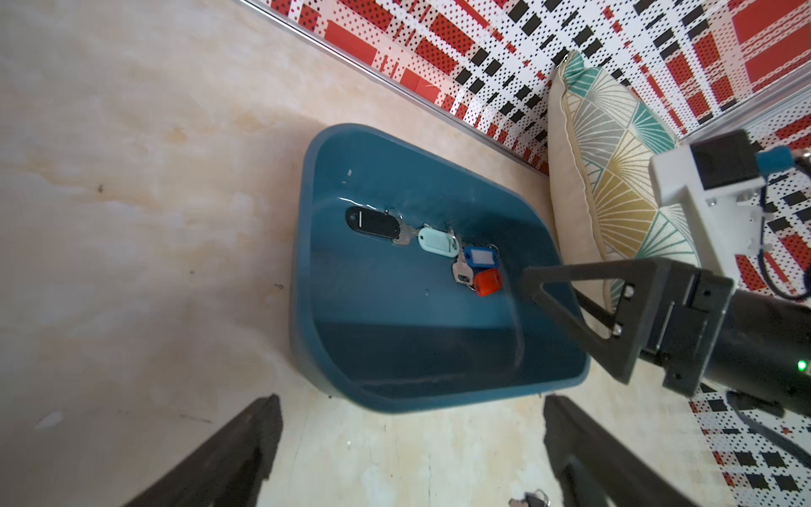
Input: Robot, is the pillow located at [606, 140] under 20 cm from your finger tips? (Y/N)
Output: N.
